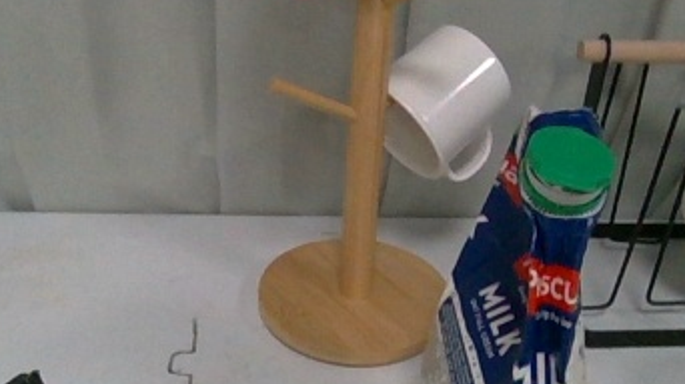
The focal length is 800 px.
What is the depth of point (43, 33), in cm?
51.3
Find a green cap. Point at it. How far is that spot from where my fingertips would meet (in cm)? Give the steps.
Where the fingertips would meet: at (358, 382), depth ≈ 10.2 cm
Green cap: at (565, 173), depth ≈ 26.5 cm
Ahead = object depth - fingertip depth = 26.5 - 10.2 = 16.3 cm
Right of the fingertips ≈ 8.3 cm
Down from the fingertips ≈ -3.5 cm
Straight-line distance = sqrt(ahead^2 + right^2 + down^2) = sqrt(16.3^2 + 8.3^2 + (-3.5)^2) = 18.6 cm
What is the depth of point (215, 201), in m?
0.61
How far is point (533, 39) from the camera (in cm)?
51.8
